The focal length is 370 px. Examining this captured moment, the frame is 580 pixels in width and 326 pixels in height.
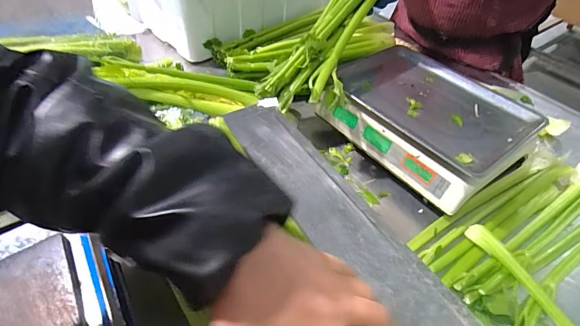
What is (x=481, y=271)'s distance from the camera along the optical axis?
0.522 meters

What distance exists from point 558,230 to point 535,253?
0.256ft

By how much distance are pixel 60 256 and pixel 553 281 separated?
0.647 metres

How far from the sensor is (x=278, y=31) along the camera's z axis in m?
0.974

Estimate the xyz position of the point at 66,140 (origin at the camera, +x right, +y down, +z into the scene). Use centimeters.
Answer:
(-13.8, -1.4, 22.6)

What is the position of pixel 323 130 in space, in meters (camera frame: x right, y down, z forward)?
(0.074, -0.071, 0.801)

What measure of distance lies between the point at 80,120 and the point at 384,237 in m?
0.291

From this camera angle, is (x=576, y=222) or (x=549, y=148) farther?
(x=549, y=148)

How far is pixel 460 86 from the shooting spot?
0.708 metres

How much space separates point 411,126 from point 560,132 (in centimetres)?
35.7

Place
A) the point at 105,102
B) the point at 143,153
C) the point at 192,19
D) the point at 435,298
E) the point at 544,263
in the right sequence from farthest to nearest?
the point at 192,19 → the point at 544,263 → the point at 435,298 → the point at 105,102 → the point at 143,153

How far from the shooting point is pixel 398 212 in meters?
0.632

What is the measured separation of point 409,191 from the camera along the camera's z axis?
2.125ft

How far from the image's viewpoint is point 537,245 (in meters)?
0.567

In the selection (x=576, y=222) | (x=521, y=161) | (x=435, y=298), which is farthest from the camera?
(x=521, y=161)

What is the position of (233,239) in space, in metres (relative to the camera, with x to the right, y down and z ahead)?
(-0.031, 0.042, 0.203)

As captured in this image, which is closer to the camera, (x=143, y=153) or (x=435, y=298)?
(x=143, y=153)

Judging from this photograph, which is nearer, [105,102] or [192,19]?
[105,102]

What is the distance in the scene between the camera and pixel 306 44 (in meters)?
0.651

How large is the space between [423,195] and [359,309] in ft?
1.319

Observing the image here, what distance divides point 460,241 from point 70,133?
1.775 feet

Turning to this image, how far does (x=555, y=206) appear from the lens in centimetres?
62.4

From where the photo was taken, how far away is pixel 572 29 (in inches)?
88.89
